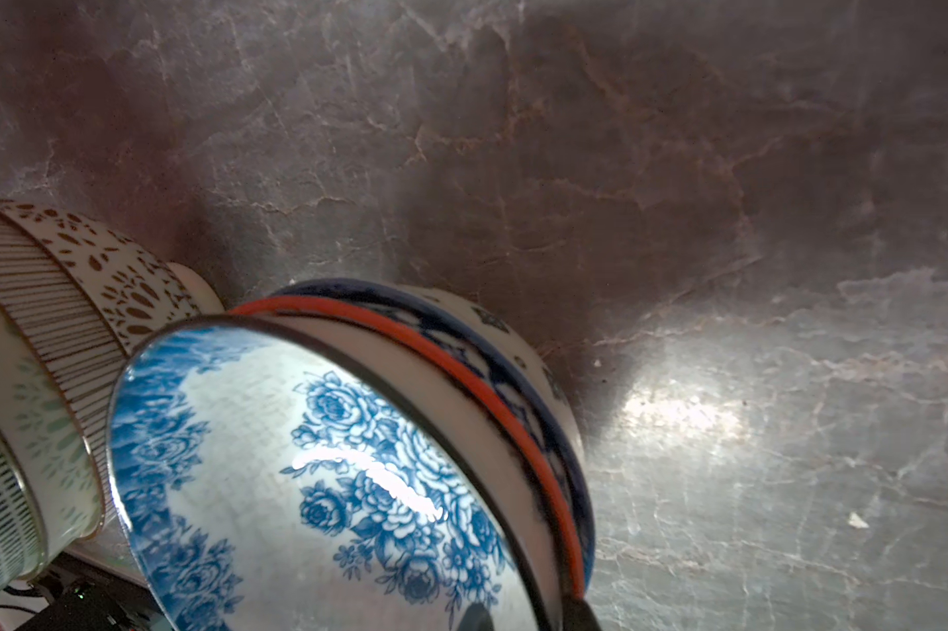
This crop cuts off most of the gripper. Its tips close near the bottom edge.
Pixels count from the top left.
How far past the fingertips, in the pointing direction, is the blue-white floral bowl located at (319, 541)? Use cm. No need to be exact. 4 centimeters
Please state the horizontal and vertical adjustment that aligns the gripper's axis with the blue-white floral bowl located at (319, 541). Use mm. 67 millimeters left, 22 millimeters down
